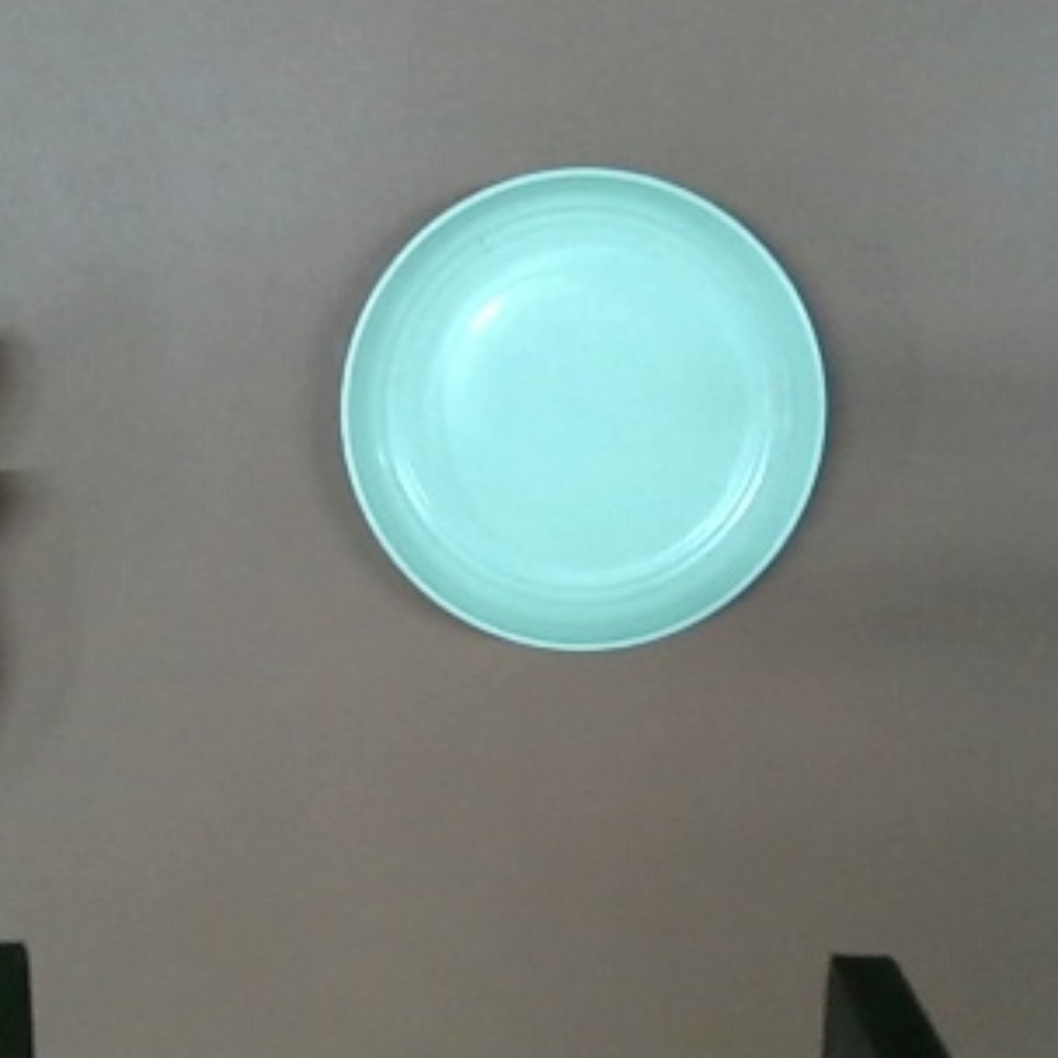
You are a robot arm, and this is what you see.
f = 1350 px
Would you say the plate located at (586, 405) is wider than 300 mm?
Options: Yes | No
No
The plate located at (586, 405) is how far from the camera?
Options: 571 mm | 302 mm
571 mm
